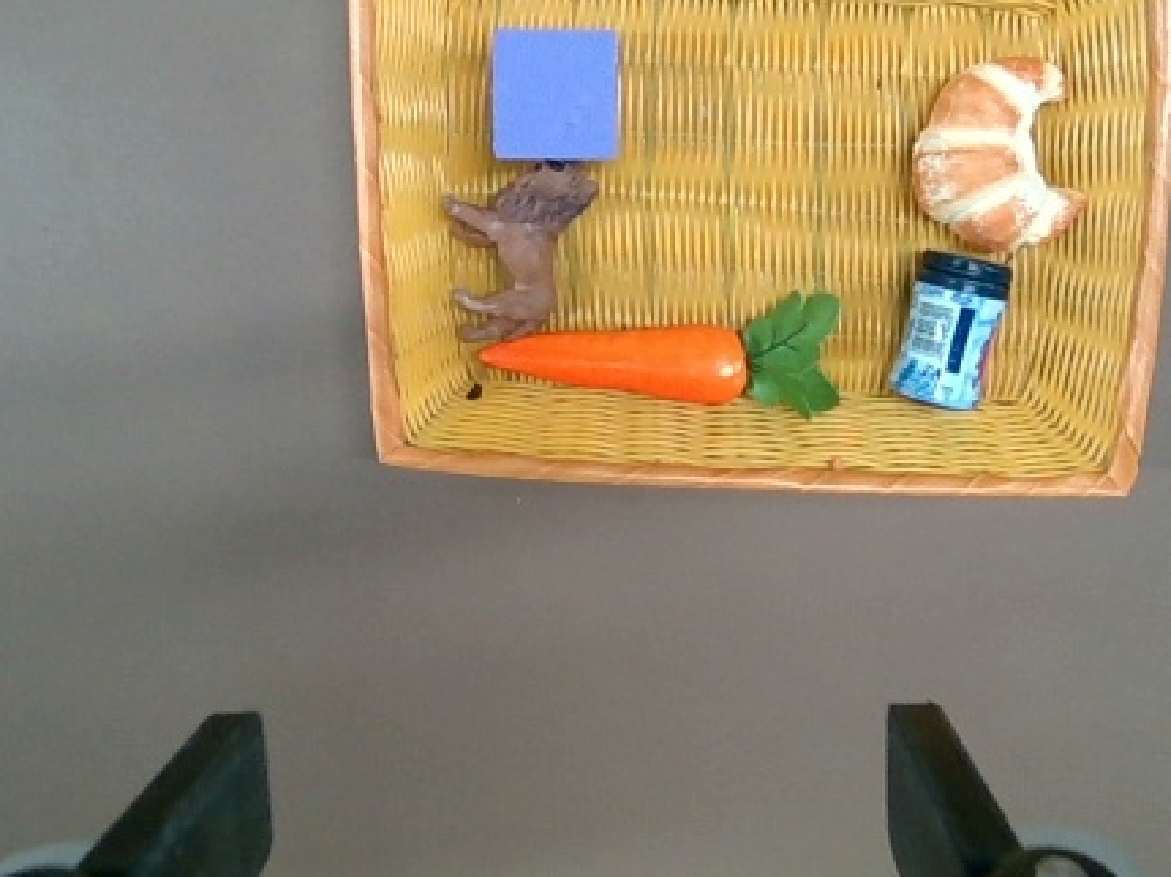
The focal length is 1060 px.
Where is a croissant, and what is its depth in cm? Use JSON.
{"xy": [981, 186], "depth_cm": 52.4}
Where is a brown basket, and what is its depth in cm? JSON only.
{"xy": [793, 28], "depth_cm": 55.4}
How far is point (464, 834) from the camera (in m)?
0.646
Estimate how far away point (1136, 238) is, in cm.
52.0
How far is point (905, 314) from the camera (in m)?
0.580
